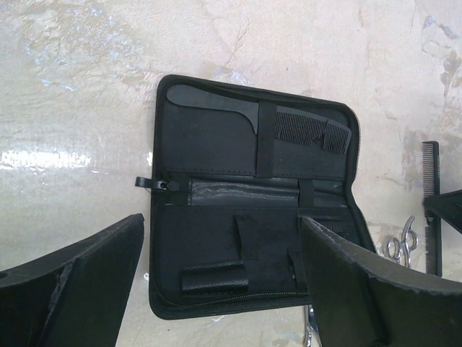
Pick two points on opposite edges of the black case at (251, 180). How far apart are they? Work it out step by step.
Real size ≈ 20.2 cm
Endpoints: (241, 86), (266, 309)
Size in pixels = √((266 - 241)² + (309 - 86)²) = 224 px
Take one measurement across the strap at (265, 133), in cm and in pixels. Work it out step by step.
Real size ≈ 7.5 cm
Endpoints: (264, 177), (267, 103)
Size in pixels = √((267 - 264)² + (177 - 103)²) = 74 px
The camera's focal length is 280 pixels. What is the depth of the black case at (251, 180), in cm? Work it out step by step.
Distance = focal length · real size / size in pixels = 280 · 20.2 / 224 = 25.2 cm
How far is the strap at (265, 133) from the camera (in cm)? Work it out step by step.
Distance = focal length · real size / size in pixels = 280 · 7.5 / 74 = 28.4 cm
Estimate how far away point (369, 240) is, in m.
0.291
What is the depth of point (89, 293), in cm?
9.0
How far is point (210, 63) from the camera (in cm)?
28.1
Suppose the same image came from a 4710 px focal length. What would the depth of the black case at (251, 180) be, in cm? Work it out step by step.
Distance = focal length · real size / size in pixels = 4710 · 20.2 / 224 = 424.7 cm
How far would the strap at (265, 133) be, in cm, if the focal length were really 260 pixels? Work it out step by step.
Distance = focal length · real size / size in pixels = 260 · 7.5 / 74 = 26.4 cm
